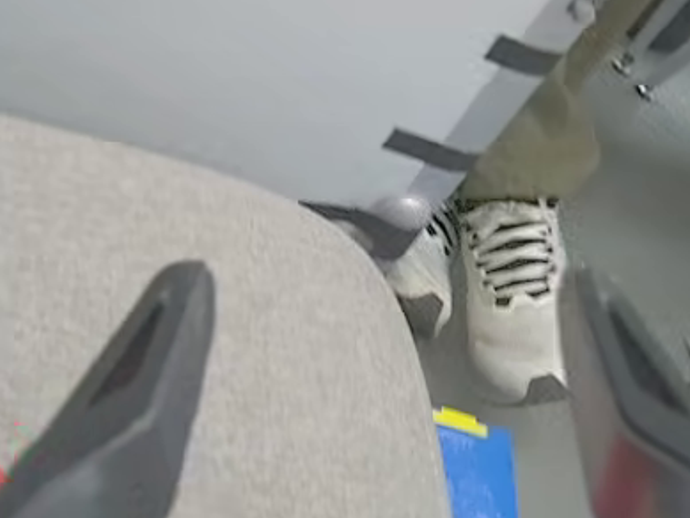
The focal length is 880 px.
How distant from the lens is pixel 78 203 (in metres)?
0.36

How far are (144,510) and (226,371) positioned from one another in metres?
0.26

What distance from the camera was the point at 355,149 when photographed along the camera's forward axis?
0.60 metres

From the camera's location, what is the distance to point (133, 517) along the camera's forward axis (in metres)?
0.08

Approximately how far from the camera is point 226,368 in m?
0.34

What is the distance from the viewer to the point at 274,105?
0.57 meters

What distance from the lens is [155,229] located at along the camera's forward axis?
1.215 ft

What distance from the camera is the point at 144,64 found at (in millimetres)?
527

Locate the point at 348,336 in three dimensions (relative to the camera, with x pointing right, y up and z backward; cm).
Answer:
(0.2, -3.4, -39.4)

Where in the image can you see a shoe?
(509, 282)

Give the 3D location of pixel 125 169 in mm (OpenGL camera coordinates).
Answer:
(-96, 39, -381)

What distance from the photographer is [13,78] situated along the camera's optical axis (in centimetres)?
52.5
